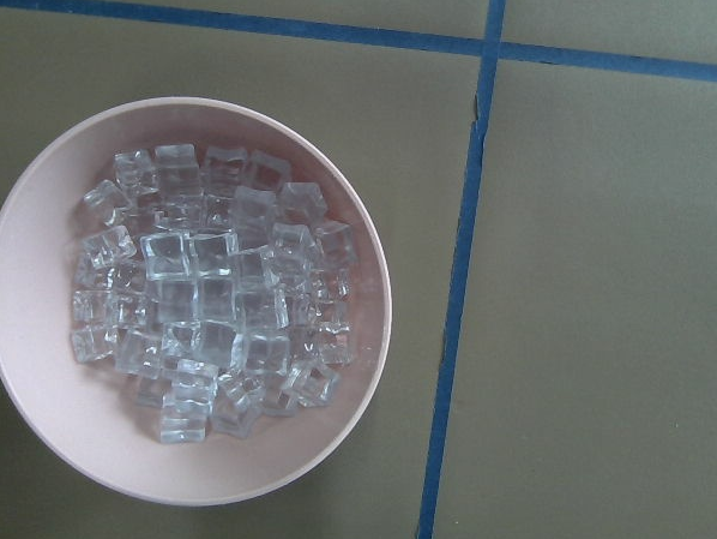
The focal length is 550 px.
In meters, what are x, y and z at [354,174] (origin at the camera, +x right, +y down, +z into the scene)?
(-0.003, -0.061, 0.356)

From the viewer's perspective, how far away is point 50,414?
0.965ft

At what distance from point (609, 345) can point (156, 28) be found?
356 millimetres

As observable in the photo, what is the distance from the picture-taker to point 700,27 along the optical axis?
33.5 centimetres

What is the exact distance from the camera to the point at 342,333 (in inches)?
12.62

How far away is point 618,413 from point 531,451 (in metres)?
0.06

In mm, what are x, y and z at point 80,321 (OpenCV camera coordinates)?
(-161, 30, 324)

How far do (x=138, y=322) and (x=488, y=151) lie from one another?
9.27 inches

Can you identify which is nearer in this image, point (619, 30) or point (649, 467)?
point (619, 30)

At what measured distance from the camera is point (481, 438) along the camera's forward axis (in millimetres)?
370

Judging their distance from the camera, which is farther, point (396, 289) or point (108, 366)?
point (396, 289)

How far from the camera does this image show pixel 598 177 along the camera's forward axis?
348mm

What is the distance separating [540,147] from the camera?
348 millimetres

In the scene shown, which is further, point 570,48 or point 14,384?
point 570,48

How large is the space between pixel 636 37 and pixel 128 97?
1.055 ft

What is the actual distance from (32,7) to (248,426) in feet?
0.98

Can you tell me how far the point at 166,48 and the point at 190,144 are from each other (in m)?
0.09

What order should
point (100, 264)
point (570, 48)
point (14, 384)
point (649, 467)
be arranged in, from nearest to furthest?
point (14, 384)
point (100, 264)
point (570, 48)
point (649, 467)

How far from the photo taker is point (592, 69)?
34.1cm

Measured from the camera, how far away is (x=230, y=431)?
12.88 inches

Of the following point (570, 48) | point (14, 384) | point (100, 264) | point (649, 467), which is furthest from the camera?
point (649, 467)

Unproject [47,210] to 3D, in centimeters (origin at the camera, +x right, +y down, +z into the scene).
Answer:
(-16.4, -3.1, 29.2)

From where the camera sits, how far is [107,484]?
28.4cm
